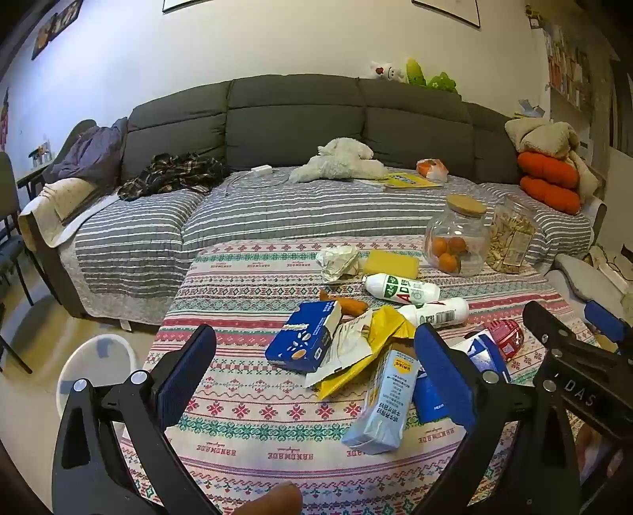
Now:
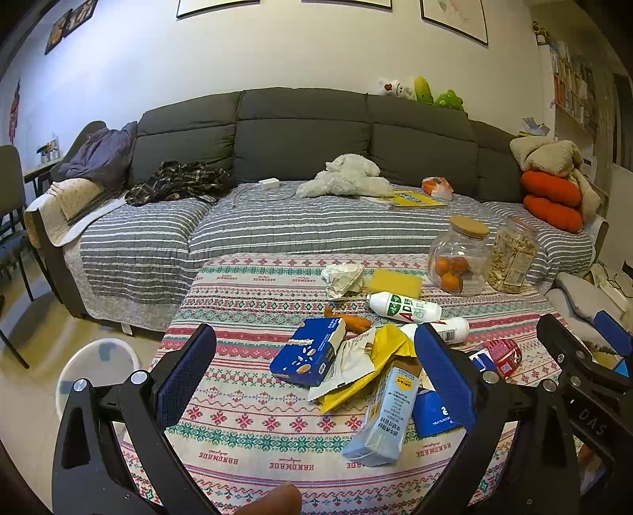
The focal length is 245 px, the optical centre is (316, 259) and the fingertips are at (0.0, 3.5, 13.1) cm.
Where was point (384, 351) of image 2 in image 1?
[382, 333]
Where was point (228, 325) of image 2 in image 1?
[223, 313]
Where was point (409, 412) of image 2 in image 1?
[409, 396]
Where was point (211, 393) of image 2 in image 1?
[207, 384]
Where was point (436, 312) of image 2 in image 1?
[434, 293]
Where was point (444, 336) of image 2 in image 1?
[444, 319]
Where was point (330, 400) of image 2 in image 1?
[327, 386]
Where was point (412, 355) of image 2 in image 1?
[411, 337]
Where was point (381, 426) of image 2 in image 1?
[381, 412]
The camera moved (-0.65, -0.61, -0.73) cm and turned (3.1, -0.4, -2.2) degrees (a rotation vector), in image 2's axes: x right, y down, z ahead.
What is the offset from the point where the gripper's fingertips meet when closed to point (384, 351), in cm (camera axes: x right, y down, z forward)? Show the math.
Match in image 1: (382, 333)
Lens distortion: small
Corrected for the turn = (382, 333) rotated by (-3.1, 0.4, 2.2) degrees = (382, 350)
Disparity in x = 382 - 384 = -2 px, too small to triangulate
Estimated depth ≈ 23.4 cm
Right of the camera ≈ 7.1 cm
Down from the camera ≈ 9.5 cm
Offset = (right, down, depth) - fingertips = (7.1, 9.5, 23.4) - (0.0, 3.5, 13.1) = (7.1, 6.0, 10.3) cm
Between the fingers? no
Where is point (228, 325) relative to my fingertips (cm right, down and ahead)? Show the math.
Match in image 1: (223, 313)
Lens distortion: small
Corrected for the turn = (223, 313) rotated by (-3.1, 0.4, 2.2) degrees = (221, 323)
Disparity in x = 221 - 228 = -7 px, too small to triangulate
Estimated depth ≈ 33.0 cm
Right of the camera ≈ -12.7 cm
Down from the camera ≈ 9.6 cm
Offset = (right, down, depth) - fingertips = (-12.7, 9.6, 33.0) - (0.0, 3.5, 13.1) = (-12.7, 6.1, 19.9) cm
Between the fingers? no
